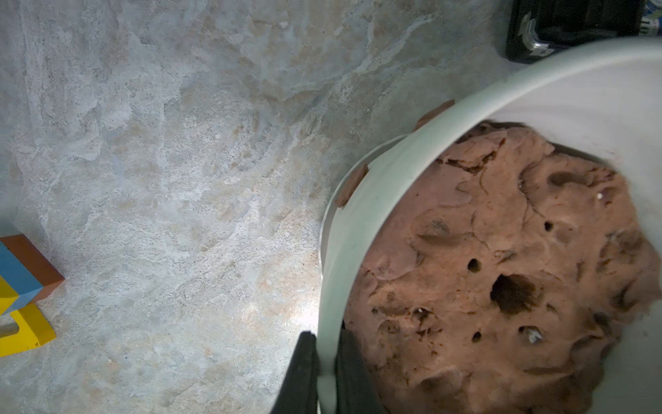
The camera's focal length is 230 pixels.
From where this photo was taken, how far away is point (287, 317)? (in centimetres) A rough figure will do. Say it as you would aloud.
twenty-six centimetres
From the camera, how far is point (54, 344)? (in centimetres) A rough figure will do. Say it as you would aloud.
twenty-seven centimetres
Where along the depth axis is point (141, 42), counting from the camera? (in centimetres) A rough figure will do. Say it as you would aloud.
twenty-three centimetres
